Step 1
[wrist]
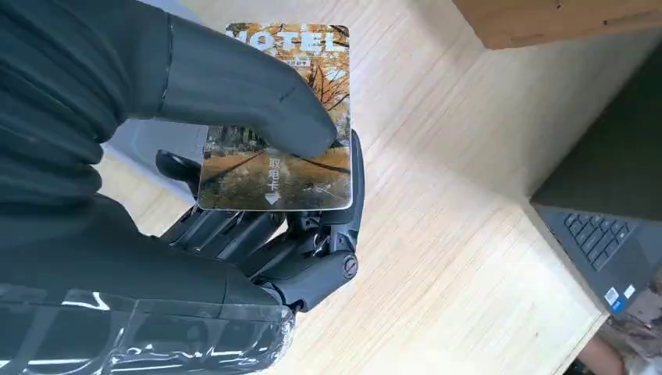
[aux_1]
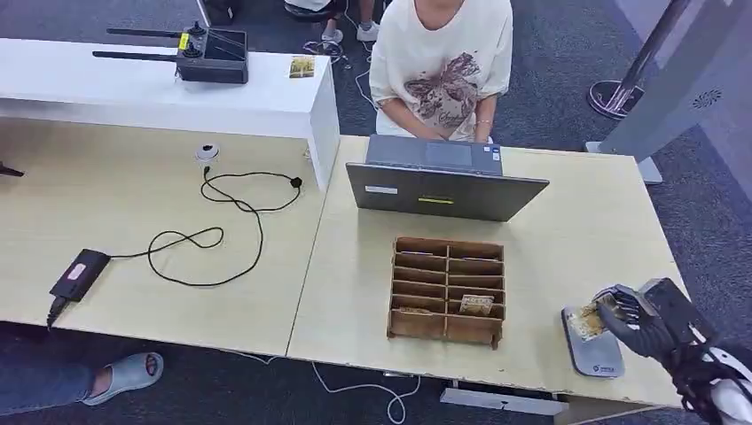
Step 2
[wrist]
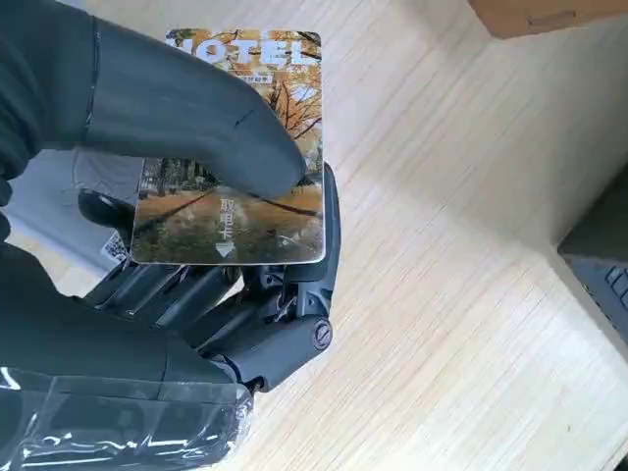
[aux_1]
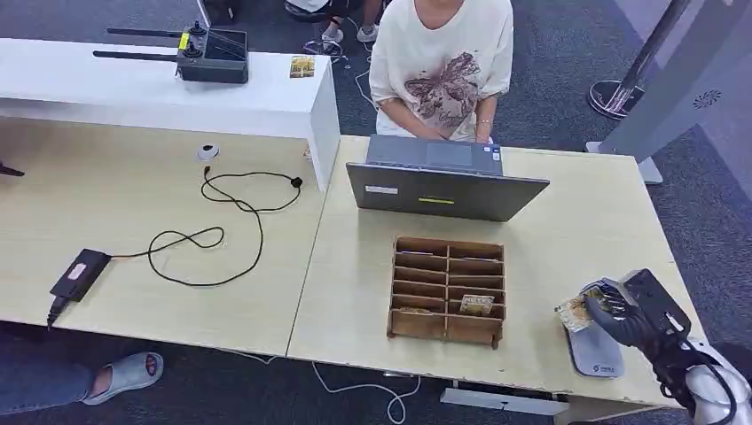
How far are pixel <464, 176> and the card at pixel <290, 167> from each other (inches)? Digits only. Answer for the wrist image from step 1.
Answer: 9.0
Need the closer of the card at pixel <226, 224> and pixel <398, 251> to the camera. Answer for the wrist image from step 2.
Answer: card at pixel <226, 224>
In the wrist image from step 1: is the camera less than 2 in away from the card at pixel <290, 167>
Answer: No
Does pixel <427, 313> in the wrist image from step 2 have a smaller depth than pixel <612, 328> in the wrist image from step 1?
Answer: Yes
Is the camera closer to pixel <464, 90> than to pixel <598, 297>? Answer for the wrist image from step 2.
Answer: Yes
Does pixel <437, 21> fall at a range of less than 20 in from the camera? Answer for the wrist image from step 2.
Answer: Yes
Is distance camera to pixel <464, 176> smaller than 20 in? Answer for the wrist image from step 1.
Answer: Yes
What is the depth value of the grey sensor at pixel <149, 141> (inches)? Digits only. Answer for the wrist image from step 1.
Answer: 8.2
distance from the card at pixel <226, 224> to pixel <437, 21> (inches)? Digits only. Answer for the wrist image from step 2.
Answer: 7.5
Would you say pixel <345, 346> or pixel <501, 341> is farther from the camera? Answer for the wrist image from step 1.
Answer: pixel <501, 341>
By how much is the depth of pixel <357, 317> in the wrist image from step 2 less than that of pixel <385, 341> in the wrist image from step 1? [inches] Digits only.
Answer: 2.1
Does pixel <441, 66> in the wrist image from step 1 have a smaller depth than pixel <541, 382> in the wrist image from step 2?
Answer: Yes
